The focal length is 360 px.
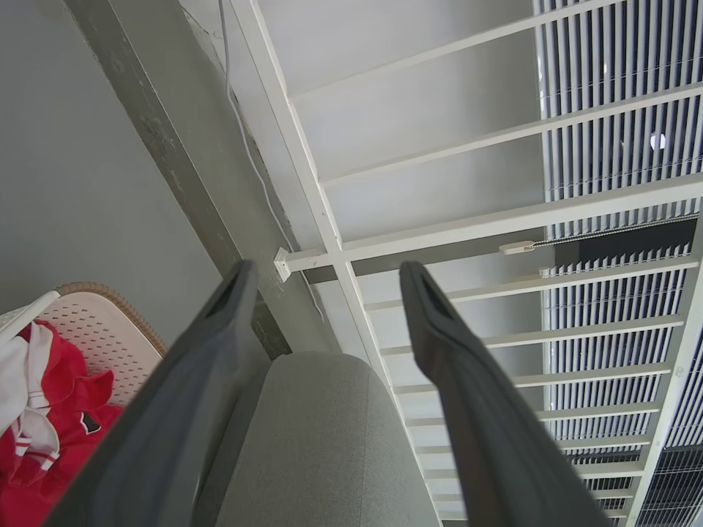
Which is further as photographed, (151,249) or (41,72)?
(151,249)

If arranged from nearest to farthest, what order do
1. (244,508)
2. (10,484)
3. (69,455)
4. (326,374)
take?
(10,484) < (69,455) < (244,508) < (326,374)

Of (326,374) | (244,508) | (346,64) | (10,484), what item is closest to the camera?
(10,484)

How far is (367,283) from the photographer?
117.7 centimetres

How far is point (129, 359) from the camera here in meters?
0.416

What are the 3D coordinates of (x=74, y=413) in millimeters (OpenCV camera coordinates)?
(-325, 178, 389)

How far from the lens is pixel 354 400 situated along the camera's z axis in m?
0.648

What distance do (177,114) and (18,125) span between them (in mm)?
263

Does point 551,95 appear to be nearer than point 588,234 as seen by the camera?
Yes

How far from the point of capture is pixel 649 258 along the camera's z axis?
0.932 metres

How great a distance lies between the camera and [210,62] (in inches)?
30.38

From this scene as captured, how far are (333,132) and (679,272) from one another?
2.981 feet

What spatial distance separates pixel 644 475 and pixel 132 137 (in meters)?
1.746

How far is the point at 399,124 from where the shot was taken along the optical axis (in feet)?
3.105

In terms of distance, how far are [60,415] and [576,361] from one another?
1.208 m

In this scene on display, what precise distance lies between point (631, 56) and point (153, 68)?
0.854 meters

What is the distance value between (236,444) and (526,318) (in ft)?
2.996

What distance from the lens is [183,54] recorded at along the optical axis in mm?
673

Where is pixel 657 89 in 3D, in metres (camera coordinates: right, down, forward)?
(0.561, -0.320, 0.682)

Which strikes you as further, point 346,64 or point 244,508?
point 346,64

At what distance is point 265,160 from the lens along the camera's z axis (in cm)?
99.1

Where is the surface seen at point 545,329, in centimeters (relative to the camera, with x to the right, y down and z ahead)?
(52.5, 17.8, 103.9)

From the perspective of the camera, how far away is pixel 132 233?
0.563 meters
